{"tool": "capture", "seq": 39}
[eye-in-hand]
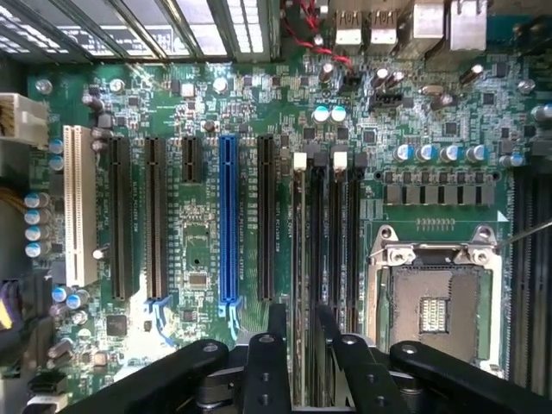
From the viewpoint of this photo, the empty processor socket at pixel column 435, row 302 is 19.1 centimetres away.
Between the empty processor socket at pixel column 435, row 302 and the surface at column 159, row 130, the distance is 18.4 centimetres.
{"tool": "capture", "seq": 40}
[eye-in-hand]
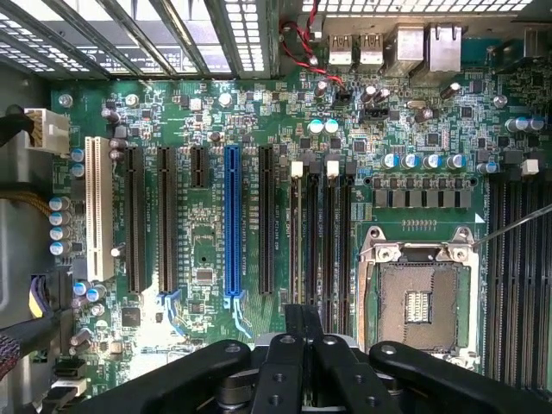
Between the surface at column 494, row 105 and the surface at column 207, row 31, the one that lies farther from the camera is the surface at column 494, row 105.
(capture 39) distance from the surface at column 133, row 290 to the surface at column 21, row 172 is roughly 9.1 centimetres
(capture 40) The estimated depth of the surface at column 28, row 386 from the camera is 20.8 centimetres.
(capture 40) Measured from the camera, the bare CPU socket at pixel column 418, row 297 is 21.2 centimetres away.
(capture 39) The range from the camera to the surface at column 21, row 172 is 18.9 centimetres.
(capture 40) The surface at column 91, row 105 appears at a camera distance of 21.1 centimetres.
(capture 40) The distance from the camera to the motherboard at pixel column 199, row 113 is 21.1 centimetres.
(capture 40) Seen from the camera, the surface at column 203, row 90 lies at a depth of 21.1 centimetres.
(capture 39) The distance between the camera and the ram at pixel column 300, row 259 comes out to 19.1 centimetres.
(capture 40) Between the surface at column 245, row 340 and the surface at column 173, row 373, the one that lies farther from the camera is the surface at column 245, row 340.
